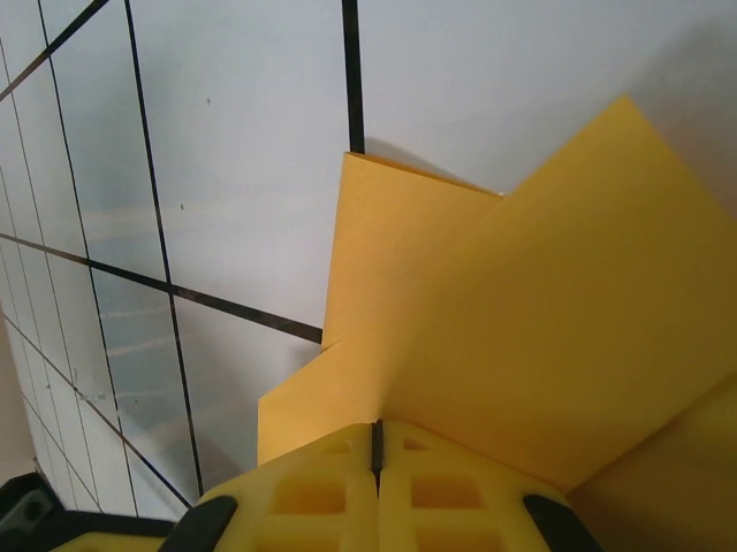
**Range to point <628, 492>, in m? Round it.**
About 0.06m

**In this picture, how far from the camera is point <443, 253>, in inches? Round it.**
About 3in

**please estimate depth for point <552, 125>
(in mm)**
About 61mm

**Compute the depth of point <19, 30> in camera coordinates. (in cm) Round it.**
About 24cm

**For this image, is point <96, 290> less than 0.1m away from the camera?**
Nope

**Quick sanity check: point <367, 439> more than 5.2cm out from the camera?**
Yep

